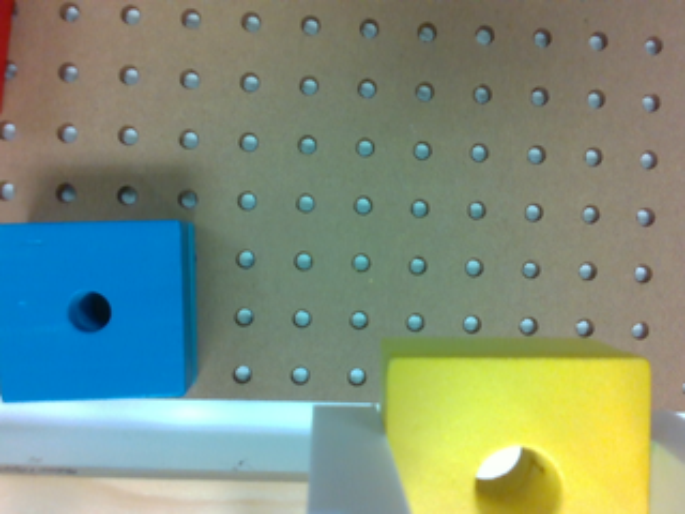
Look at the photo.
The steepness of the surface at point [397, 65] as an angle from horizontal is 0 deg.
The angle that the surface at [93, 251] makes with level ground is 3 deg.
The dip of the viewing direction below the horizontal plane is 87 deg.
